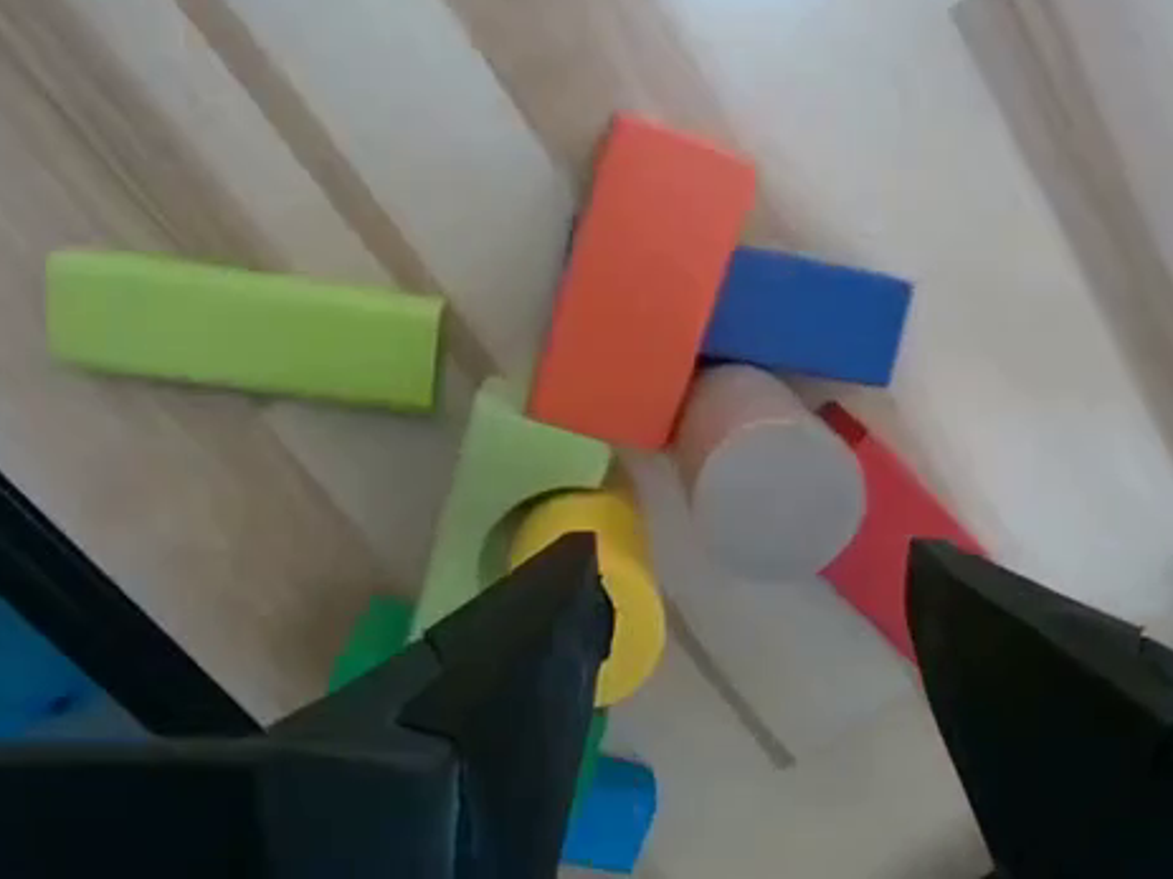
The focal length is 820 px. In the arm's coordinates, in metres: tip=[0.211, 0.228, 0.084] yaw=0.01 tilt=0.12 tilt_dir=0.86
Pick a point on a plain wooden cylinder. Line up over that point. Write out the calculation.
Plain wooden cylinder: at (766, 464)
Spot straight below the gripper: (733, 483)
Gap right in the image ≈ 0.005 m
Gap up in the image ≈ 0.004 m
Image right, in the arm's axes = (cos(yaw), sin(yaw)) = (cos(0.01), sin(0.01)) = (1.000, 0.010)
Image up, in the arm's axes = (-sin(yaw), cos(yaw)) = (-0.010, 1.000)
Move = gap right × image right + gap up × image up = 0.005 × (1.000, 0.010) + 0.004 × (-0.010, 1.000) = (0.005, 0.004) m
Target = tip + move = (0.211, 0.228) + (0.005, 0.004) = (0.216, 0.232) m
Length of the move = √(0.005² + 0.004²) = 0.006 m
Lined up already (within 0.02 m)? 0.006 < 0.02, so yes
